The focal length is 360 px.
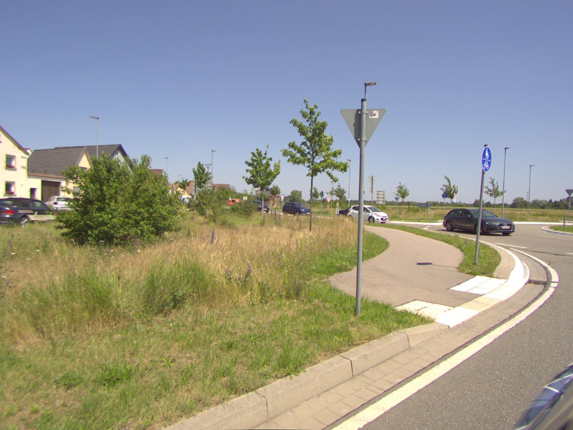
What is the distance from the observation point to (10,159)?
36613mm

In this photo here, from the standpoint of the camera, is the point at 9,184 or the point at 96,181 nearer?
the point at 96,181

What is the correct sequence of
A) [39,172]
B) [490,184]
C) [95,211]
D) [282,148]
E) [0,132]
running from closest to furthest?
[95,211] < [282,148] < [0,132] < [39,172] < [490,184]

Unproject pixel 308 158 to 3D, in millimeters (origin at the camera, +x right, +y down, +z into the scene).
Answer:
(1005, -2455, 16159)

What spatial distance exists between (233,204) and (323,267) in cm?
1754

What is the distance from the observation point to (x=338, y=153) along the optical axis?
16.3m

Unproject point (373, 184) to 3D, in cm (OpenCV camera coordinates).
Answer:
(705, -240, 2926)

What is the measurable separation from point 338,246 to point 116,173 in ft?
22.6

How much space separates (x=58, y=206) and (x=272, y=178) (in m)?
21.9

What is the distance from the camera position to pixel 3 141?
35.4 metres

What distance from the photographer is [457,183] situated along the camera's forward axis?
222 feet

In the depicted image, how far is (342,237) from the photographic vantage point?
41.5ft

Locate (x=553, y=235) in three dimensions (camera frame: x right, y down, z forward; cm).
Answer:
(1388, 102, 1918)

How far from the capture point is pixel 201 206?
75.1 ft

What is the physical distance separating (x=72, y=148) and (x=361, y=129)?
5450 cm

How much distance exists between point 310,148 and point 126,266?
12.6 metres

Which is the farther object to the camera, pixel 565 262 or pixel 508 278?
pixel 565 262

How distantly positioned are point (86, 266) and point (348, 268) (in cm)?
590

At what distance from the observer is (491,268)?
26.7 feet

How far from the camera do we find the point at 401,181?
256ft

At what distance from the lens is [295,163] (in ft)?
53.7

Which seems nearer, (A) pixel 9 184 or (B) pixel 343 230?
(B) pixel 343 230

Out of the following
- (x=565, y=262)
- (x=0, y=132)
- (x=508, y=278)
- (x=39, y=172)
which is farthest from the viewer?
(x=39, y=172)
